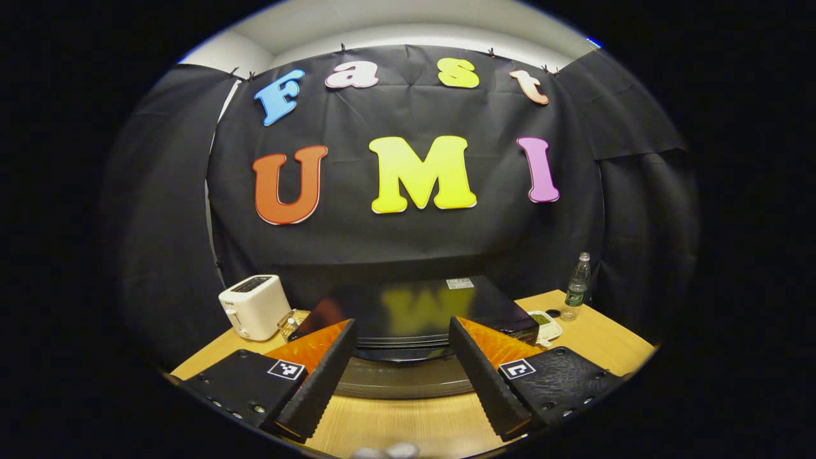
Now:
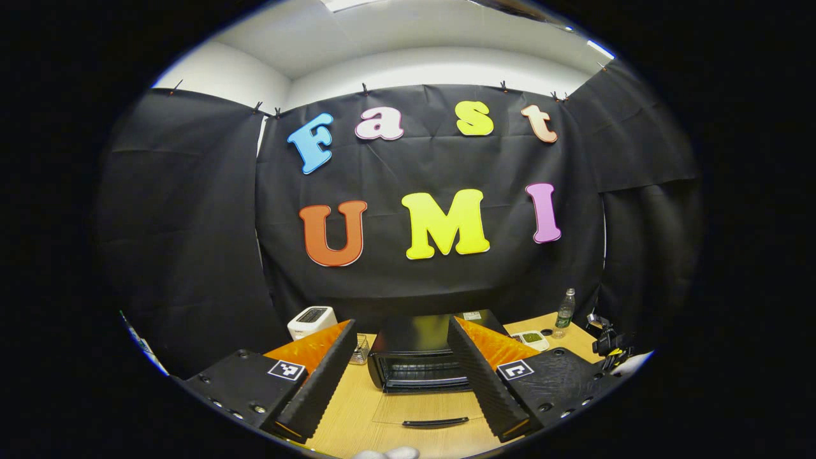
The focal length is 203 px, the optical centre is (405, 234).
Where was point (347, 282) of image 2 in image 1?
[300, 244]
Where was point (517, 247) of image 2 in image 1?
[509, 205]
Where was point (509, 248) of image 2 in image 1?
[499, 205]
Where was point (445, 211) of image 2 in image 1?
[421, 158]
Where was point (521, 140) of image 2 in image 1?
[510, 97]
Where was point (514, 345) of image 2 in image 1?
on the gripper
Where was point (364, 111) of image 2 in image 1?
[338, 65]
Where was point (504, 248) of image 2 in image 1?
[494, 205]
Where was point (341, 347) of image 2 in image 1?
on the gripper
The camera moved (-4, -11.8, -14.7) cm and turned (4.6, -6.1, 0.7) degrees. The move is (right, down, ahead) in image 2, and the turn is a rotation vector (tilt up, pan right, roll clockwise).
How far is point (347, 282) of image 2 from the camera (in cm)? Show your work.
Match in image 1: (300, 244)
Lens distortion: too large to triangulate
Depth: about 70.8 cm
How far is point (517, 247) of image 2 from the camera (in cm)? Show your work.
Match in image 1: (509, 205)
Lens distortion: too large to triangulate
Depth: about 67.6 cm
